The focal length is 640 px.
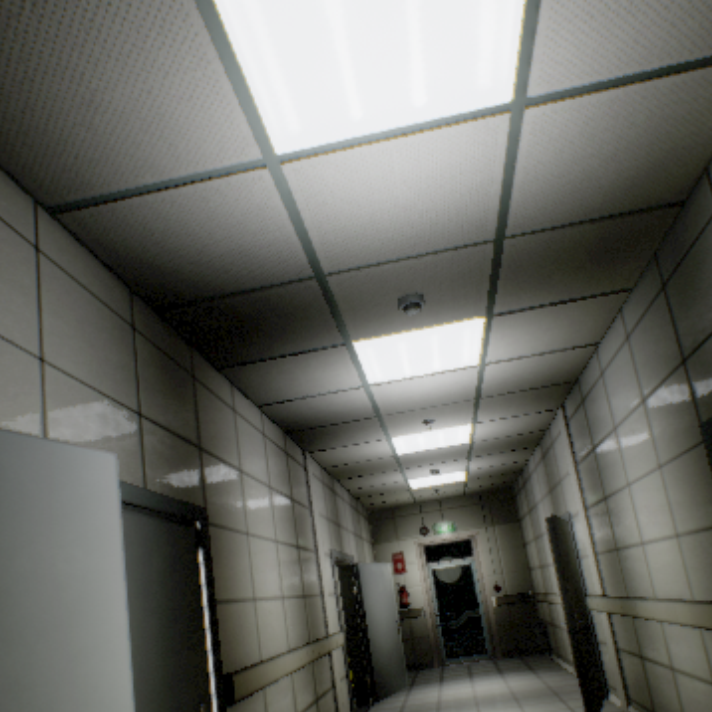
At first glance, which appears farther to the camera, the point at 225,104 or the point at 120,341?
the point at 120,341

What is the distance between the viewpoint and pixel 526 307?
14.7 ft

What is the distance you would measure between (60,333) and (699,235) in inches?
124

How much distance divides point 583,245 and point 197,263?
217 centimetres

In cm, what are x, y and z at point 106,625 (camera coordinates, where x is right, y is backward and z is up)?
(-70, -170, -76)

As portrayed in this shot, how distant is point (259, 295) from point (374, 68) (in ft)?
5.38

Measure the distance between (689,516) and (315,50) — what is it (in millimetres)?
3449

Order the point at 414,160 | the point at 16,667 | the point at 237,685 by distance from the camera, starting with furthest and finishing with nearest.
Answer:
the point at 237,685
the point at 414,160
the point at 16,667

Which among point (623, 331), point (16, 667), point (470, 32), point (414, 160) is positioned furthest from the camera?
point (623, 331)

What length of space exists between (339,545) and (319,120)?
6.89 metres

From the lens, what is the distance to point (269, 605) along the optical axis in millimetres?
4761

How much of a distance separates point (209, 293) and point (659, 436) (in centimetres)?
310

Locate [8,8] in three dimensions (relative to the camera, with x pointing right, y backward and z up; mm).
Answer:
(-997, -2038, 970)

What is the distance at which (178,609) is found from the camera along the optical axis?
3.15 meters

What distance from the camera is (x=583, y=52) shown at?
250 centimetres

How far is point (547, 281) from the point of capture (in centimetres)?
417

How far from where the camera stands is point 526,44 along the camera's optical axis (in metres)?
2.45

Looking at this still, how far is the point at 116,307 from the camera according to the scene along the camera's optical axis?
334cm

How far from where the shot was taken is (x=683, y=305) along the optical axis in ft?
12.2

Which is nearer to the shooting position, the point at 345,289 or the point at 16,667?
the point at 16,667

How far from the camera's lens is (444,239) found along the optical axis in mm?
3535

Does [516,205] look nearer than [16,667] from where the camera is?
No

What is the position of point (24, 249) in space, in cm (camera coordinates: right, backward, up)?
(-131, -264, 40)
